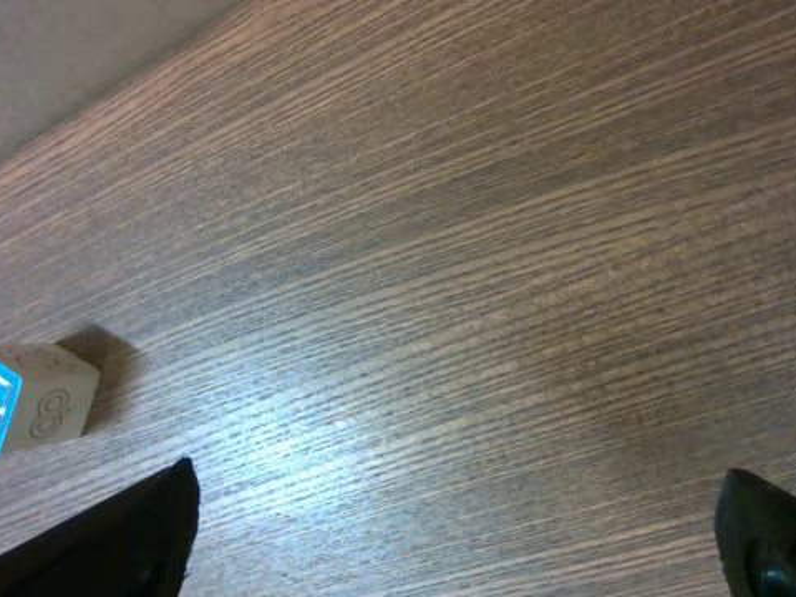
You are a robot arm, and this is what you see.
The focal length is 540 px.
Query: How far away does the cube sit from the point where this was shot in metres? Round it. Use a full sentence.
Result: The cube lies at roughly 0.18 m from the camera.
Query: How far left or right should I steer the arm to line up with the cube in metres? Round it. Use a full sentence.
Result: The lateral shift required before the jaws line up with the cube is 0.14 m left.
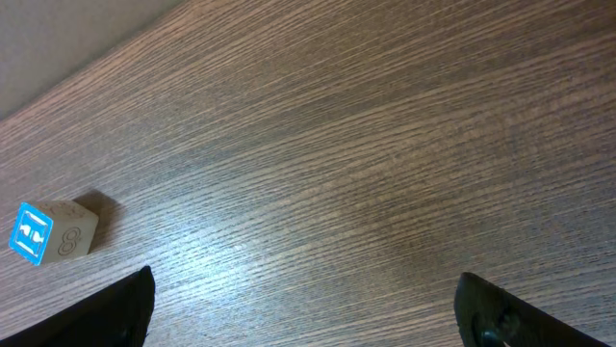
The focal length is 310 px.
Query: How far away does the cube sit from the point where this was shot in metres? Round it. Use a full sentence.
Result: The cube lies at roughly 0.18 m from the camera.
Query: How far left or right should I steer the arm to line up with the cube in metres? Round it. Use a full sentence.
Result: The lateral shift required before the jaws line up with the cube is 0.15 m left.
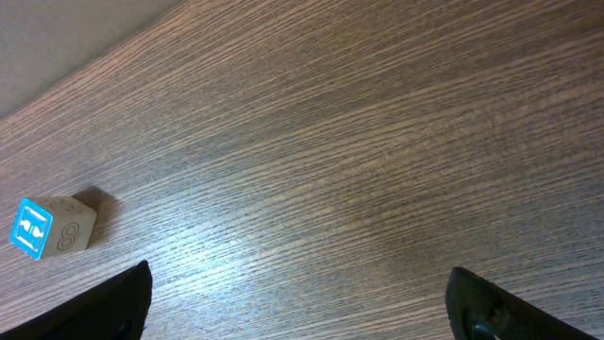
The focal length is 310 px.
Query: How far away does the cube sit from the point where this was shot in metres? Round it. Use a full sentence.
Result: The cube lies at roughly 0.18 m from the camera.
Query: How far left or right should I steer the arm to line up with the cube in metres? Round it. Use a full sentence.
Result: The lateral shift required before the jaws line up with the cube is 0.15 m left.
